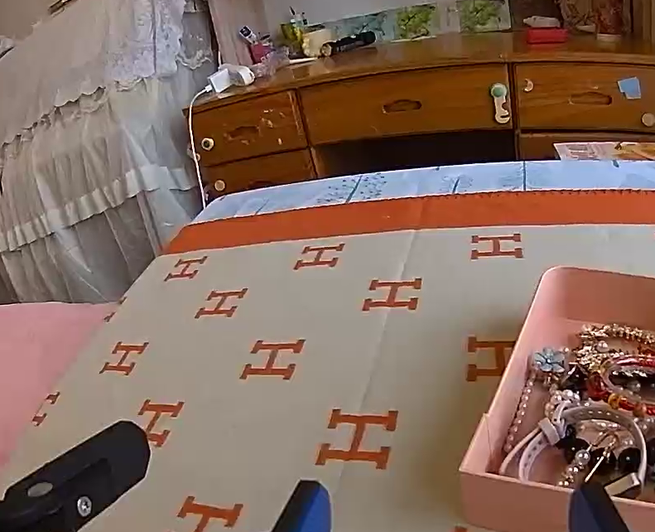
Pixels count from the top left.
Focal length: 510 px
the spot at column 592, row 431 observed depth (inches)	8.9
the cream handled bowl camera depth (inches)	can't see any cream handled bowl
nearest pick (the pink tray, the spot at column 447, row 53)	pink tray
